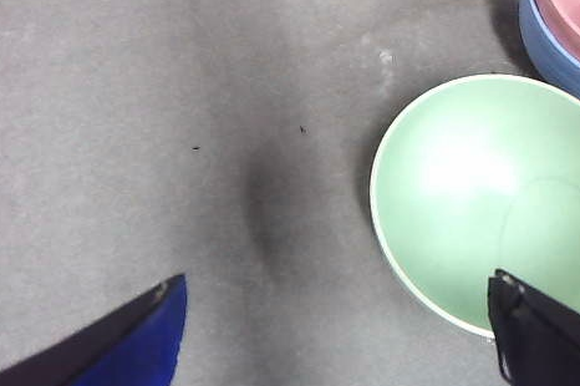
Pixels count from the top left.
**Trimming one side off the image so that the part of the blue bowl at (558, 66) is cut out, which side goes, the right or left?**
right

**Would you need to subtract from the green bowl at (499, 172)'s x-coordinate to reach the centre's x?**
yes

**Where should a robot be, left or right of the blue bowl at (558, 66), to push it away from the side edge of the picture it's nearest?**
right

